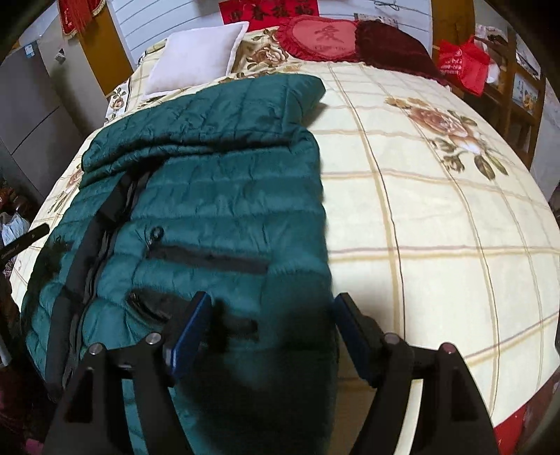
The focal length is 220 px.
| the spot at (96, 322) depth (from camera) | 124 mm |
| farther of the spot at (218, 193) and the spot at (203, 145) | the spot at (203, 145) |
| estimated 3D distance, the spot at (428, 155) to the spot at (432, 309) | 206 mm |
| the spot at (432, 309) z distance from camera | 120 mm |
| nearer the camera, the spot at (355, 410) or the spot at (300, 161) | the spot at (355, 410) |
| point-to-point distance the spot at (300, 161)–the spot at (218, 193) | 83 mm |
